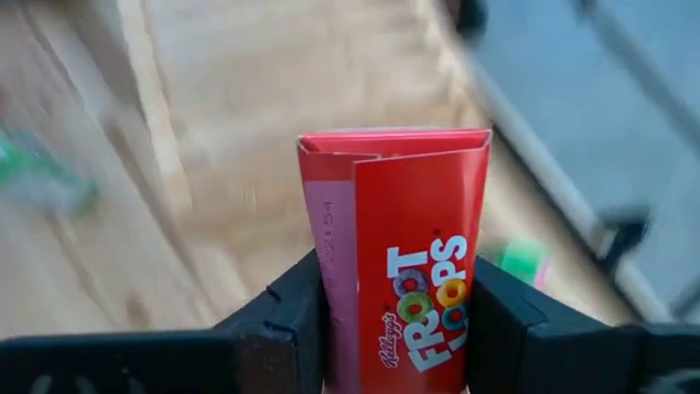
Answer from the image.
What's the distance from my viewpoint to the surface at column 491, row 39? 149.2 cm
Depth estimate for the surface at column 301, row 315, please. 6.3 cm
how far is it the surface at column 299, row 225 to the surface at column 398, row 350 36.3 cm
depth of the surface at column 224, row 204 34.9 cm
quick check: the surface at column 299, row 225 or the surface at column 422, row 208 closer to cam? the surface at column 422, row 208
Taking depth into account, what's the distance between the surface at column 316, row 371 and the surface at column 301, row 315? 1.9 cm
Could you tell me how far apart the surface at column 422, row 208 and the surface at column 491, row 39 really are? 167.6 cm
What depth would a depth sensor at the camera report for the surface at column 398, row 350? 7.6 cm
